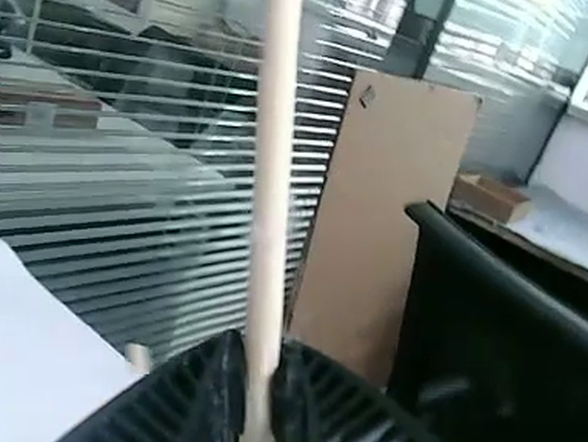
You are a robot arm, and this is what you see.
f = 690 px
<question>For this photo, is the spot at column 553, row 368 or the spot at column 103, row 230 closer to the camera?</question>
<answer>spot at column 553, row 368</answer>
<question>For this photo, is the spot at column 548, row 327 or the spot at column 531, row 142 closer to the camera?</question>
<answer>spot at column 548, row 327</answer>
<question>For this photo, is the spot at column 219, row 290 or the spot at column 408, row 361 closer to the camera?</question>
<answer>spot at column 408, row 361</answer>
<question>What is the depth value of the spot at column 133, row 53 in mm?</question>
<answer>816</answer>
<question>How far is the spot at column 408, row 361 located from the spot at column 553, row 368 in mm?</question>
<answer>209</answer>
